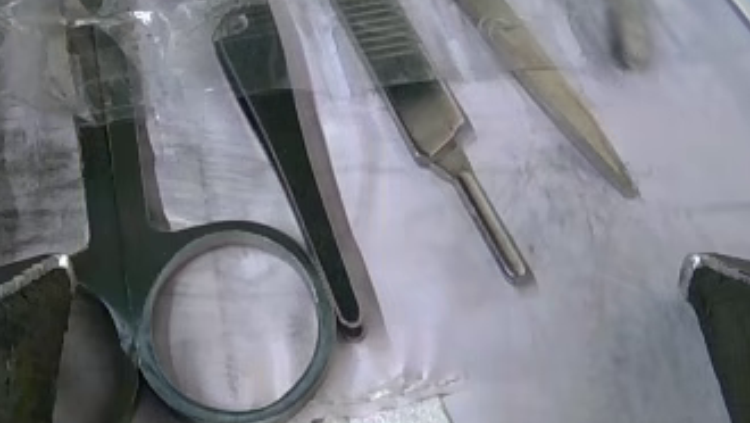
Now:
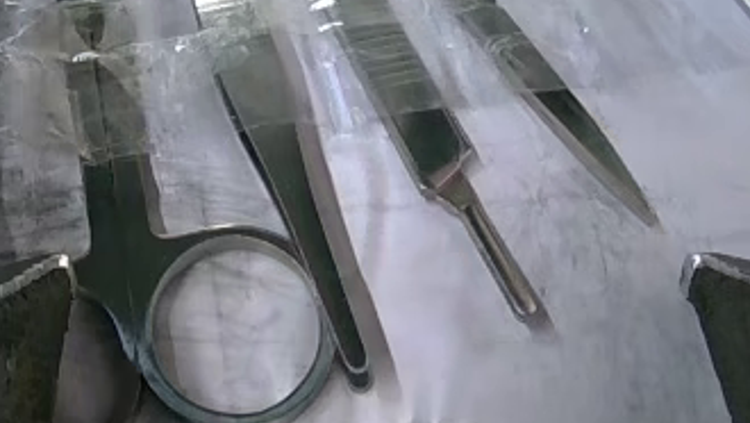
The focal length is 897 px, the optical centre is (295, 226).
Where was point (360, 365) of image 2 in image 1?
[353, 319]
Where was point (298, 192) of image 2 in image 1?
[295, 156]
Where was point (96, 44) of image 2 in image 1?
[96, 10]
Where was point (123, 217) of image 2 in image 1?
[124, 177]
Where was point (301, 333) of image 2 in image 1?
[296, 288]
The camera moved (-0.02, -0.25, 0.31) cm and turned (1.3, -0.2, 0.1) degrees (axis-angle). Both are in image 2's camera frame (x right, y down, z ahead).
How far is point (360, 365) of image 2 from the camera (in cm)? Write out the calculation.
Match in image 1: (353, 319)
Lens distortion: small
Corrected for the turn = (353, 319) rotated by (-1.3, 0.2, -0.1) degrees = (356, 340)
Parallax in y = 340 - 365 = -25 px
Pixels from centre = 340 - 226 = 114 px
Depth = (focal length * move down - pixels from centre * move ahead) / parallax = (897 * (-0.25) - 114 * 0.31) / (-25) = (-224.25 - 35.34) / (-25) = -259.59 / (-25) = 10.4 cm
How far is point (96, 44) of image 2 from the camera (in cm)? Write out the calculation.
Match in image 1: (96, 10)
Lens distortion: small
Corrected for the turn = (96, 10) rotated by (-1.3, 0.2, -0.1) degrees = (100, 32)
Parallax in y = 32 - 44 = -12 px
Pixels from centre = 32 - 226 = -194 px
Depth = (focal length * move down - pixels from centre * move ahead) / parallax = (897 * (-0.25) - (-194) * 0.31) / (-12) = (-224.25 - (-60.14)) / (-12) = -164.11 / (-12) = 13.7 cm
